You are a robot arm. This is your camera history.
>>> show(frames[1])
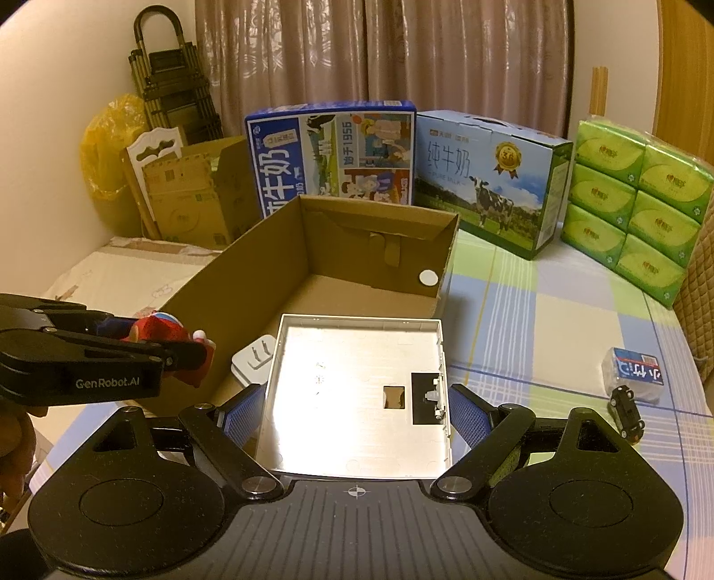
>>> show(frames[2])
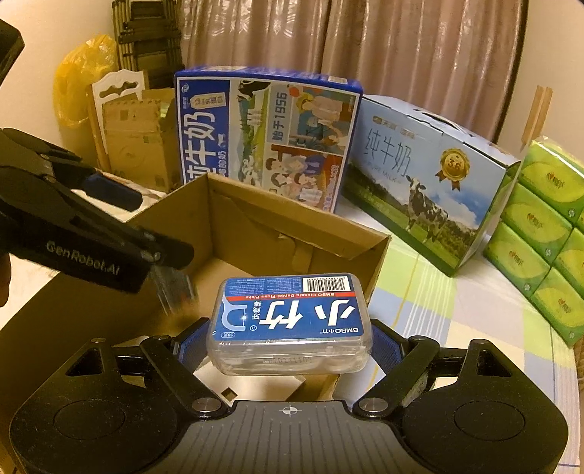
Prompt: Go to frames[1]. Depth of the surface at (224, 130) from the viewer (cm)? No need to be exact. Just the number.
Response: 167

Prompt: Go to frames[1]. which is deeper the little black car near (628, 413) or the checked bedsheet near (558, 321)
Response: checked bedsheet

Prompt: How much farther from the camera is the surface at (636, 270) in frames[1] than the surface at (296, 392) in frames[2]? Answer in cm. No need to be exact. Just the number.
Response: 19

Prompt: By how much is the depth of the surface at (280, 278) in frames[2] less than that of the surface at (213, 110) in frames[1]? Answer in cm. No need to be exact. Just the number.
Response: 143

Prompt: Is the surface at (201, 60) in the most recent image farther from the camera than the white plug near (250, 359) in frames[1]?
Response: yes

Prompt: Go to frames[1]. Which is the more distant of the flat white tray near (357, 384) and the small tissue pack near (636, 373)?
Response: small tissue pack

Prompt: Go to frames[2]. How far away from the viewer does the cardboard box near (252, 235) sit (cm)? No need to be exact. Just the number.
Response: 32

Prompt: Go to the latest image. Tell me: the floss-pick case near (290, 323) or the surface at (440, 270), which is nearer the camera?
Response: floss-pick case near (290, 323)

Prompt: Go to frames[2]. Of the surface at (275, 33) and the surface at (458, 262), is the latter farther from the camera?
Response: no

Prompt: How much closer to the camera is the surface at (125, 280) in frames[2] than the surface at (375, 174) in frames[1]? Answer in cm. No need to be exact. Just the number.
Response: 43

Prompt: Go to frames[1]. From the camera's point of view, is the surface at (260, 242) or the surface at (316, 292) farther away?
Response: surface at (316, 292)

